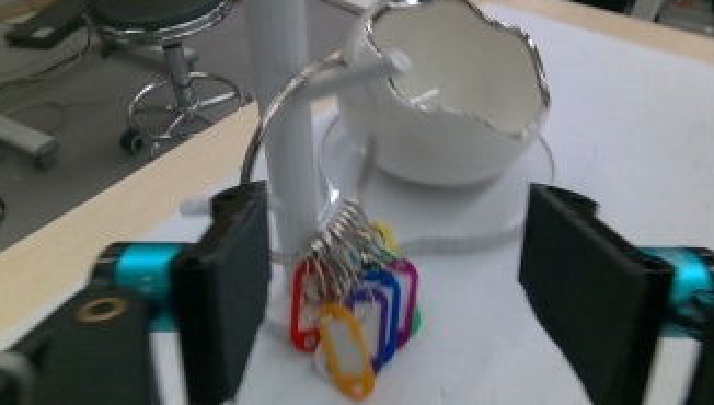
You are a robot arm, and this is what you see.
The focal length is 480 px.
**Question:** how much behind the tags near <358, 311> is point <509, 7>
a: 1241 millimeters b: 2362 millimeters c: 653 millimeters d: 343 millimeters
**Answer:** d

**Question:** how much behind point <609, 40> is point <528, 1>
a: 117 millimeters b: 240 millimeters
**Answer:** a

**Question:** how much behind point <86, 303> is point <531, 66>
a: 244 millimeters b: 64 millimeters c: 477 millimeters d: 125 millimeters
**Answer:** a

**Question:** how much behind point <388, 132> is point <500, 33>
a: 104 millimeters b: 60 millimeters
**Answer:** b

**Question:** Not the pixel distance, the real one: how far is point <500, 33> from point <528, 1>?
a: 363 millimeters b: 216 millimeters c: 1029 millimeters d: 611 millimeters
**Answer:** a

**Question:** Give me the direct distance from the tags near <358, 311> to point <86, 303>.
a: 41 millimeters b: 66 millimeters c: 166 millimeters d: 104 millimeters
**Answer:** c

